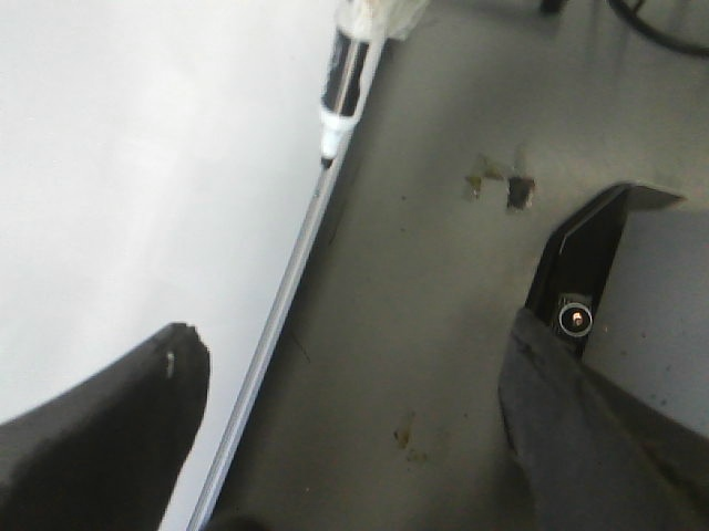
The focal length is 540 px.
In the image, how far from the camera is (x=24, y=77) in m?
0.30

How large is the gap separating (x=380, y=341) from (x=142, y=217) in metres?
0.76

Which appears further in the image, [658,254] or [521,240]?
[521,240]

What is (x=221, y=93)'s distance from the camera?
1.246ft

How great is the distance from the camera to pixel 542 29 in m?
1.08

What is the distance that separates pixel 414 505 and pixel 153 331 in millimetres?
794

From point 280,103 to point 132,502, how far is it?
36.2 centimetres

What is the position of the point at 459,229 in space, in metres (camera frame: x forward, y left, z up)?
(1.063, -0.203, 0.022)

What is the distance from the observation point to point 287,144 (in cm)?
42.7

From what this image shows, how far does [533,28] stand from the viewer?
3.567 feet

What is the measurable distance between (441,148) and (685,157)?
1.436ft

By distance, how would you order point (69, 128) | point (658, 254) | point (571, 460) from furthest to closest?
point (658, 254) → point (69, 128) → point (571, 460)

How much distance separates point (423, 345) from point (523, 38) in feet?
2.10

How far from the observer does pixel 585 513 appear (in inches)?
3.24

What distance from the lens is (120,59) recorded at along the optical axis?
330mm

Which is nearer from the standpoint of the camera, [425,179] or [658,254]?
[658,254]

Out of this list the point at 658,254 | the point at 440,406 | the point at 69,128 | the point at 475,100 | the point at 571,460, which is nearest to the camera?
the point at 571,460

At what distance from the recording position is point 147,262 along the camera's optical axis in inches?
14.50

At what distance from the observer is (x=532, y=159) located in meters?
1.05

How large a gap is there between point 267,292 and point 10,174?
0.659 feet

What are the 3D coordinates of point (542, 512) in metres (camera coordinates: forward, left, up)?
(0.096, -0.033, -0.048)

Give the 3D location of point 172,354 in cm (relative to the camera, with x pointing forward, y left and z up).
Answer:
(9.7, 3.3, -2.0)

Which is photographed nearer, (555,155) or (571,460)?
(571,460)
